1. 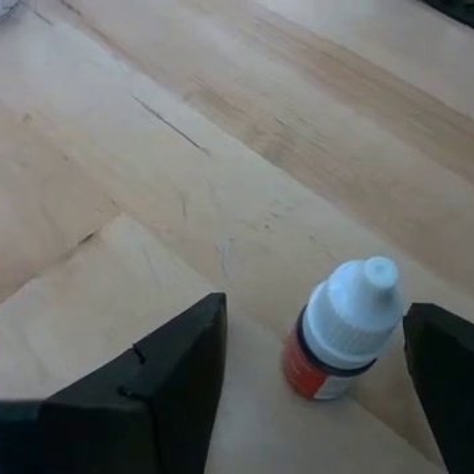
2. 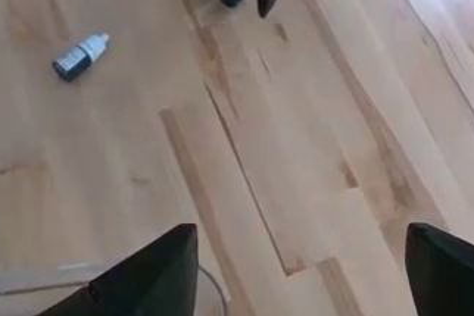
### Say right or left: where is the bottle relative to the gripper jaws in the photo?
Left

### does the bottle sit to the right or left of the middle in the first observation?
Right

